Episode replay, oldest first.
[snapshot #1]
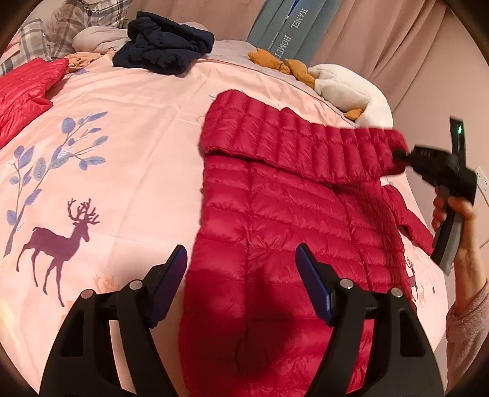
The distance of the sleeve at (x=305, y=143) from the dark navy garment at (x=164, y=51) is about 0.46 meters.
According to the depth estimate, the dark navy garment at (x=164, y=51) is 0.37 meters from the camera.
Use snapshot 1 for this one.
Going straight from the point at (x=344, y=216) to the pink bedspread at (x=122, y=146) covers 0.35 meters.
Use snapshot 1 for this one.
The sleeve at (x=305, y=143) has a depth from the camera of 0.30 meters.
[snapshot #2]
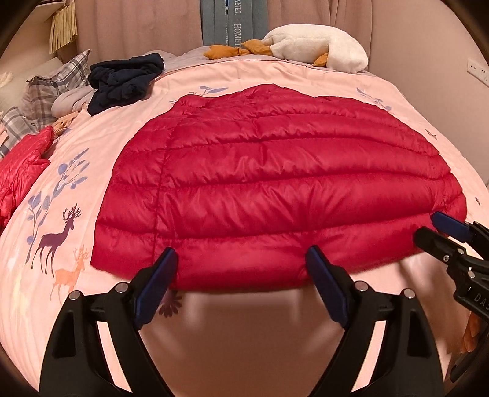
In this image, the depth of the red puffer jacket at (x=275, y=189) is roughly 0.12 meters.
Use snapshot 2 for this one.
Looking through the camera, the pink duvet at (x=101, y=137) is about 0.34 meters away.
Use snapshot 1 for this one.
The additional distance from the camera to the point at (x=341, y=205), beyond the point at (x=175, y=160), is 0.04 meters.
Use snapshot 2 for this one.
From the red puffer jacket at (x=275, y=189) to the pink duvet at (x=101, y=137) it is 0.45 meters.
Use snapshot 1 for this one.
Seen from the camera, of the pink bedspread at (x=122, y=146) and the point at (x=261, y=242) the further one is the pink bedspread at (x=122, y=146).
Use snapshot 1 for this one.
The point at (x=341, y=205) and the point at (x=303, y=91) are 0.46 meters apart.
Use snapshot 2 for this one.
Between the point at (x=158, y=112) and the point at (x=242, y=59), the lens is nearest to the point at (x=158, y=112).
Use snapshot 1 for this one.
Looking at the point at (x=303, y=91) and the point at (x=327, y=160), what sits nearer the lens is the point at (x=327, y=160).
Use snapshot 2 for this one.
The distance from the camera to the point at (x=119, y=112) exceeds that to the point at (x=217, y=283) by 0.34 meters.
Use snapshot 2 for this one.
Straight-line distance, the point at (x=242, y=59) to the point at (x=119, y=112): 0.44 meters.
